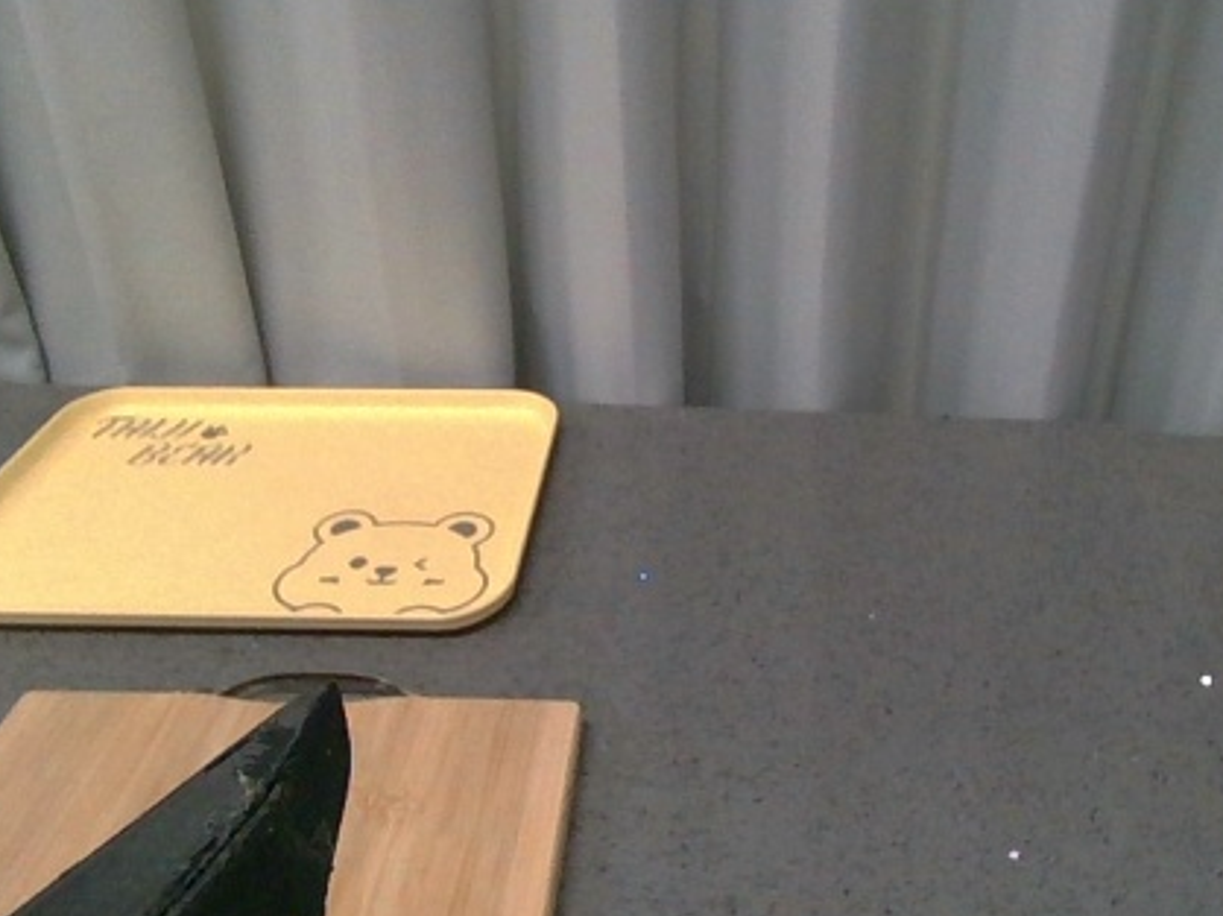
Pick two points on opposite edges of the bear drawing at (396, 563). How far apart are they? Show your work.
Real size ≈ 9.6 cm
Opposite edges: (297, 561), (481, 566)
Size in the image = √((481 - 297)² + (566 - 561)²) = 184 px
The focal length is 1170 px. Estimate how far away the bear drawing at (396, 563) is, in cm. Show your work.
Distance = focal length · real size / size in the image = 1170 · 9.6 / 184 = 61.0 cm
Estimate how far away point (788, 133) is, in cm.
66.5
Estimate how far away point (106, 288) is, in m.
0.699
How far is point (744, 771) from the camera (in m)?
0.472
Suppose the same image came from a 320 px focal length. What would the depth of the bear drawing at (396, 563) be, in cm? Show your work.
Distance = focal length · real size / size in the image = 320 · 9.6 / 184 = 16.7 cm
